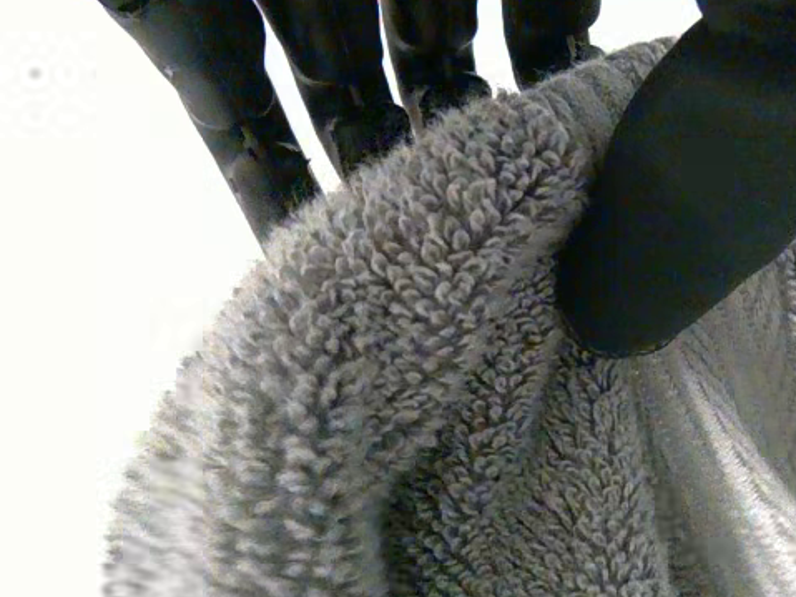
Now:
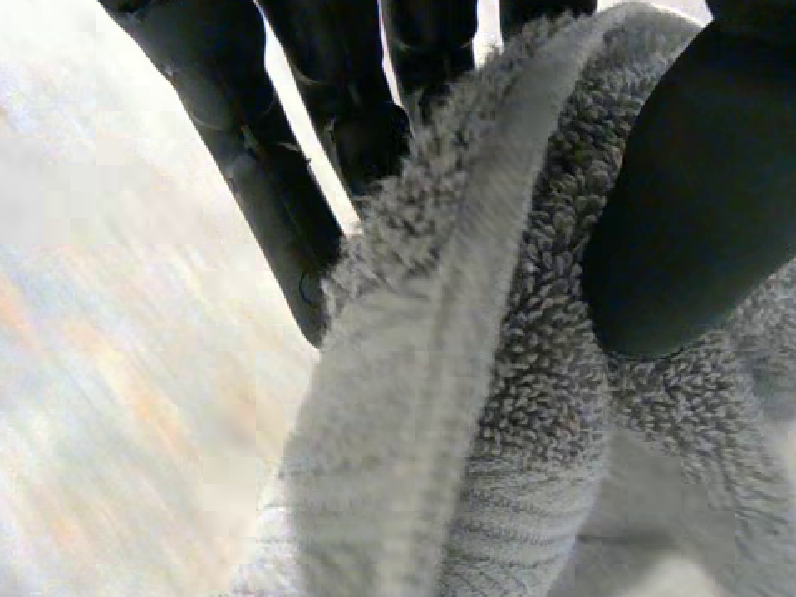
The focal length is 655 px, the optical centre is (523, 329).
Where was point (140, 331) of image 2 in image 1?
[131, 331]
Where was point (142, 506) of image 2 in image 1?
[96, 484]
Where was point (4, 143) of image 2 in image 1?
[47, 126]
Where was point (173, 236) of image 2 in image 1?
[181, 254]
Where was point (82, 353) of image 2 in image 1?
[74, 338]
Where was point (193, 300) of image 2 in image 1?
[185, 315]
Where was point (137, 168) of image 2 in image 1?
[163, 183]
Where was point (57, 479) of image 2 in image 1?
[25, 444]
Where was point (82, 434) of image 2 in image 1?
[57, 410]
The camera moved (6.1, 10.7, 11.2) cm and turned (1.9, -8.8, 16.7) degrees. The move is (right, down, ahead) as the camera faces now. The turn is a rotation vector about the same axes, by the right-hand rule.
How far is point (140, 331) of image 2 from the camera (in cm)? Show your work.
In image 1: (131, 331)
Lens distortion: small
Without the rotation = (131, 331) rotated by (-1.9, 8.8, -16.7) degrees = (273, 442)
Shift in x = 273 - 140 = 133 px
Pixels from centre = 273 - 523 = -250 px
Depth = (focal length · move right - pixels from centre · move ahead) / shift = (655 · 6.1 - (-250) · 11.2) / 133 = (3995.5 - (-2800)) / 133 = 6795.5 / 133 = 51.1 cm
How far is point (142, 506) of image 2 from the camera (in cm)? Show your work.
In image 1: (96, 484)
Lens distortion: small
Without the rotation = (96, 484) rotated by (-1.9, 8.8, -16.7) degrees = (282, 589)
Shift in x = 282 - 142 = 140 px
Pixels from centre = 282 - 523 = -241 px
Depth = (focal length · move right - pixels from centre · move ahead) / shift = (655 · 6.1 - (-241) · 11.2) / 140 = (3995.5 - (-2699.2)) / 140 = 6694.7 / 140 = 47.8 cm
